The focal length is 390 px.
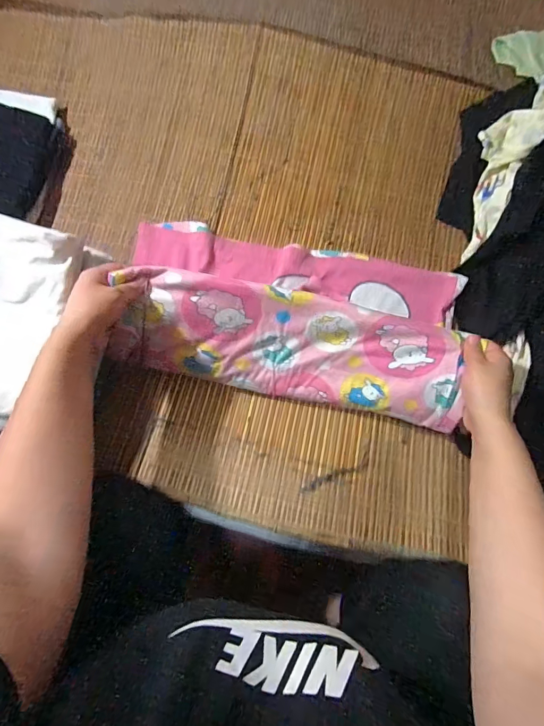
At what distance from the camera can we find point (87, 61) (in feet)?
2.182

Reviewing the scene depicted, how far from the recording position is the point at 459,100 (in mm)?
632

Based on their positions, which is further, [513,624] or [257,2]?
[257,2]

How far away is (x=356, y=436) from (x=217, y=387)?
20.3 cm

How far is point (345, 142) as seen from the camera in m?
0.627

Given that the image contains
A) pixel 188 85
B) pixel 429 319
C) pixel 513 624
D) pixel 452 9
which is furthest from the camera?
pixel 452 9

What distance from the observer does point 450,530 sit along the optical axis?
47.2cm

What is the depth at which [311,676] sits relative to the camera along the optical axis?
257 millimetres

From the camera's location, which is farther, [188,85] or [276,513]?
[188,85]

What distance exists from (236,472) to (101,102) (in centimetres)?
64.5

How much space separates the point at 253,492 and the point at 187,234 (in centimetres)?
39.3

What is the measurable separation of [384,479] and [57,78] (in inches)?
32.95

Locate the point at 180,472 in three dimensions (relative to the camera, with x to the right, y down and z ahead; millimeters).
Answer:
(-118, 140, 495)

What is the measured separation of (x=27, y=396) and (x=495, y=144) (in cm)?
70.3

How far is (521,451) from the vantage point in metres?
0.372

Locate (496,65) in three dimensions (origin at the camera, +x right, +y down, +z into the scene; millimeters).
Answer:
(398, -526, 683)

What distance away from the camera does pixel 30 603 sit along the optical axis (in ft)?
0.853

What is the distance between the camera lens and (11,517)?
288 millimetres

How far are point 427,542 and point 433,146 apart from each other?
598 mm

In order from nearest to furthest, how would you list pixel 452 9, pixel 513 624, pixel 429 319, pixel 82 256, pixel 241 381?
pixel 513 624
pixel 82 256
pixel 241 381
pixel 429 319
pixel 452 9

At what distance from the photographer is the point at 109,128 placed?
641 mm

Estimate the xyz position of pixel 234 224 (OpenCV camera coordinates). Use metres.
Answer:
(-0.060, -0.221, 0.615)

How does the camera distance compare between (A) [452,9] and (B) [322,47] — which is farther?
(A) [452,9]
